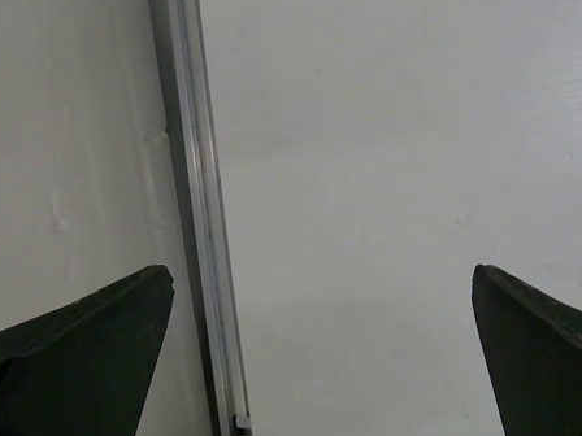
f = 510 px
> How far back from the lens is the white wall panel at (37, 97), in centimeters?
39
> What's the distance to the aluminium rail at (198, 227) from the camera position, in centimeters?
50
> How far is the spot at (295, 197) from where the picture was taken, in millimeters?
419
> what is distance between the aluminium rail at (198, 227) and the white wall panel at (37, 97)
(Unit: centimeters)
18
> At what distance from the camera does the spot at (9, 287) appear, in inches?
14
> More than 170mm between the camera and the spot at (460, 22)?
Yep.
